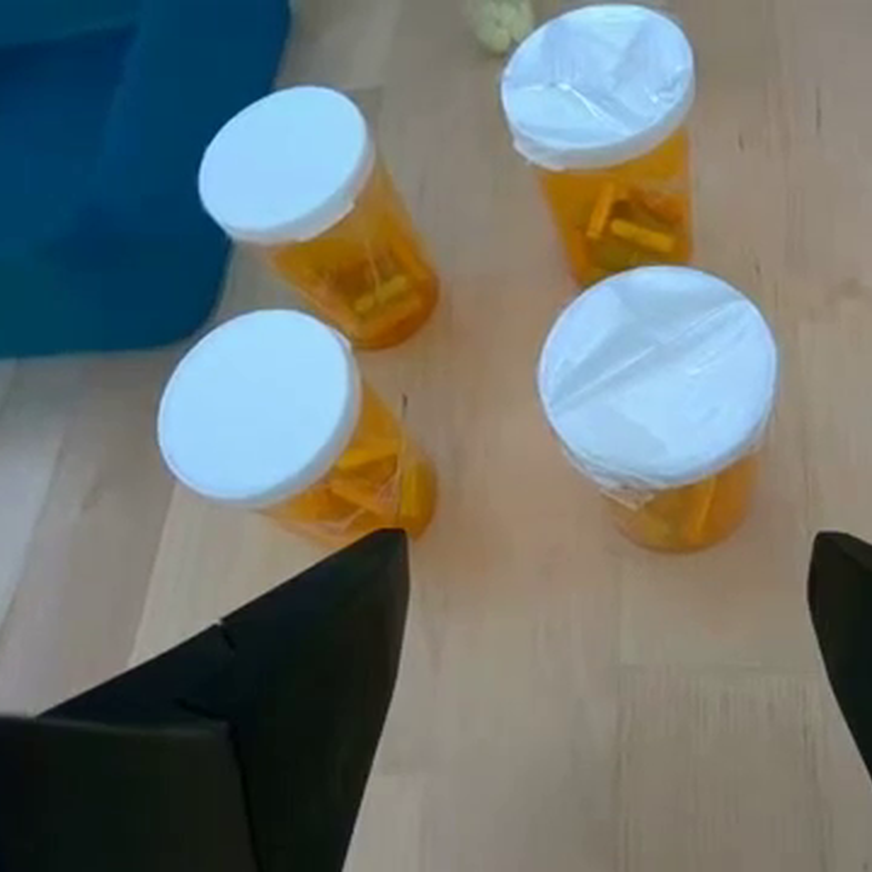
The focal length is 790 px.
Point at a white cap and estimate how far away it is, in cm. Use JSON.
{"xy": [601, 69], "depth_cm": 18.3}
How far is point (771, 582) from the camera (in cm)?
19.5
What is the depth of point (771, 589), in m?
0.19
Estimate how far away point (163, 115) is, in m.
0.24
